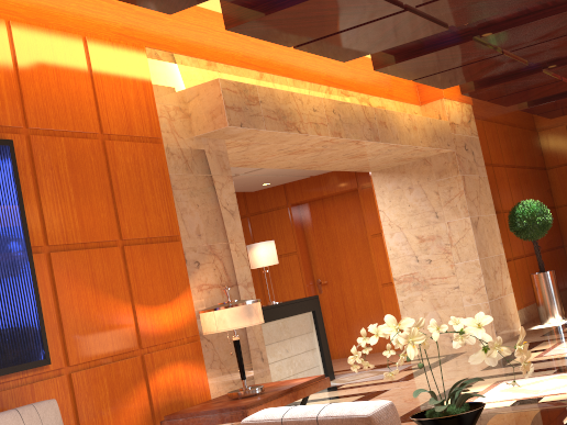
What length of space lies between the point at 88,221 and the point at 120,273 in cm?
47

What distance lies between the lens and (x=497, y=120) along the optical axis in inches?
684

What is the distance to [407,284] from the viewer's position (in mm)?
13999

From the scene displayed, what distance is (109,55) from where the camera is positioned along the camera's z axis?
7432 millimetres

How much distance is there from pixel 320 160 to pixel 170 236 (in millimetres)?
4324

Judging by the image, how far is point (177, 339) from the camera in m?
7.47

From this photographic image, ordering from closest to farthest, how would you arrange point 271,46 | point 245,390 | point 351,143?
point 245,390, point 271,46, point 351,143

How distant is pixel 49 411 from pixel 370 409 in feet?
11.7

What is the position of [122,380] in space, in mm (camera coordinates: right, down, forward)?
(-1118, 1166, 6767)

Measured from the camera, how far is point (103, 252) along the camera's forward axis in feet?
22.6

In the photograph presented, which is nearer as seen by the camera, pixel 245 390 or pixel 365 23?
pixel 245 390

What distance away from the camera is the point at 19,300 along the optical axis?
5.98 metres

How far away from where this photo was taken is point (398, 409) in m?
9.23

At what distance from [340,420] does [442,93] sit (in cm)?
1145

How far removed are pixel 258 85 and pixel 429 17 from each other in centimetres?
208

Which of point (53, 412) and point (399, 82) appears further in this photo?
point (399, 82)

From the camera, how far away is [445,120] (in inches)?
538

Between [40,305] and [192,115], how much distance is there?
9.01ft

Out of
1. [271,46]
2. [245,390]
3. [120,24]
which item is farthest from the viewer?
[271,46]

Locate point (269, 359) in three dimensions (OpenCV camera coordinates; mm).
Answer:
(-168, 1782, 11843)

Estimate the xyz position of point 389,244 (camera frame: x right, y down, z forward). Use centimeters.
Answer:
(153, 46, 1411)

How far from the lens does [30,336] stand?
600cm

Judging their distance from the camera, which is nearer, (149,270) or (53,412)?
(53,412)
